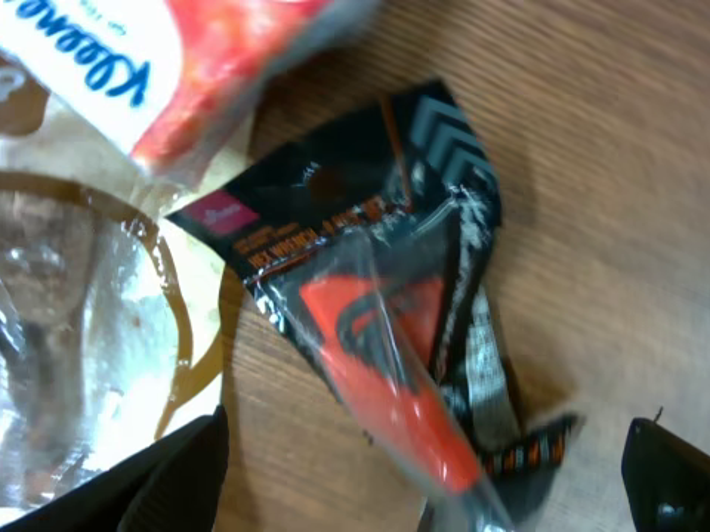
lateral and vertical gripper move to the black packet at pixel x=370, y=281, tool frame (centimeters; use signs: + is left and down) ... 1.2, -2.2
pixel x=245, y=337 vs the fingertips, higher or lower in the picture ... higher
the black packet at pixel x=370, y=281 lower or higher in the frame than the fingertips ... higher
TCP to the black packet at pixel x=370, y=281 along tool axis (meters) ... 0.027
